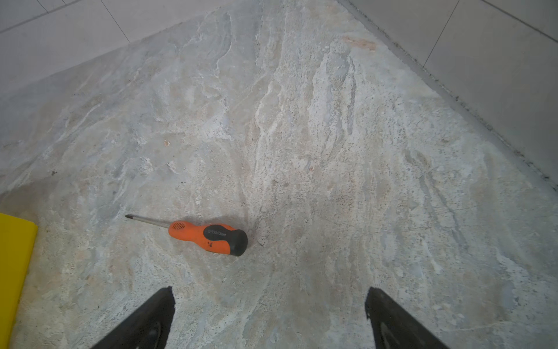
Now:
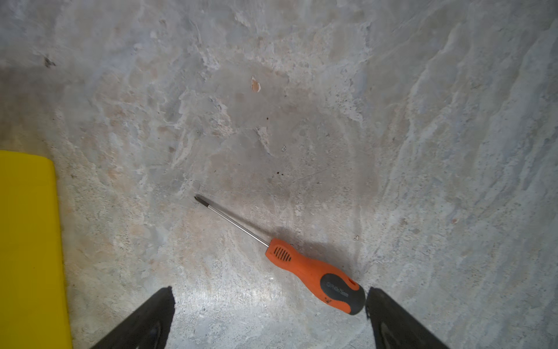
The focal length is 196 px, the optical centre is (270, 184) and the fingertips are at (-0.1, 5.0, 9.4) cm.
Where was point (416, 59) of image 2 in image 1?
[254, 101]
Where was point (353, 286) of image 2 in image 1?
[231, 228]
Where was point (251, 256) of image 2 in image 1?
[165, 246]
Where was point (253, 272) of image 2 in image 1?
[166, 259]
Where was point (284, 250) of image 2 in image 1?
[180, 223]
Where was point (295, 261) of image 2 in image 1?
[188, 227]
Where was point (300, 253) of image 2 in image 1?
[196, 225]
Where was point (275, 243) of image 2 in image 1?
[175, 221]
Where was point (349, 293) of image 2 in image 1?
[227, 232]
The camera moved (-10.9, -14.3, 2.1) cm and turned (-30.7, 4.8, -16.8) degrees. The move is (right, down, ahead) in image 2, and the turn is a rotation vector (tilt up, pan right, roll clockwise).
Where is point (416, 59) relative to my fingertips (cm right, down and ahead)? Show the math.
In image 1: (254, 101)
Lens distortion: small
With the camera's turn undone = (254, 101) rotated by (30.7, -4.8, 16.8) degrees = (284, -87)
Parallax in y = -87 - 59 = -146 px
Pixels from centre = -87 - 184 = -271 px
Depth = (focal length · move down - pixels from centre · move ahead) / parallax = (196 · (-14.3) - (-271) · 2.1) / (-146) = (-2802.8 - (-569.1)) / (-146) = -2233.7 / (-146) = 15.3 cm
Right of the camera ≈ 11.4 cm
Down from the camera ≈ -9.2 cm
From the fingertips = (right, down, depth) - fingertips = (11.4, -9.2, 15.3) - (-0.1, 5.0, 9.4) = (11.5, -14.2, 5.9) cm
Between the fingers? no
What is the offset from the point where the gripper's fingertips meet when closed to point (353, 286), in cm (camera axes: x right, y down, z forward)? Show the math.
In image 1: (231, 228)
Lens distortion: small
With the camera's turn undone = (231, 228) rotated by (30.7, -4.8, 16.8) degrees = (216, 104)
Parallax in y = 104 - 286 = -182 px
Pixels from centre = 104 - 184 = -80 px
Depth = (focal length · move down - pixels from centre · move ahead) / parallax = (196 · (-14.3) - (-80) · 2.1) / (-182) = (-2802.8 - (-168)) / (-182) = -2634.8 / (-182) = 14.5 cm
Right of the camera ≈ 6.2 cm
Down from the camera ≈ 7.1 cm
From the fingertips = (right, down, depth) - fingertips = (6.2, 7.1, 14.5) - (-0.1, 5.0, 9.4) = (6.3, 2.1, 5.1) cm
Between the fingers? no
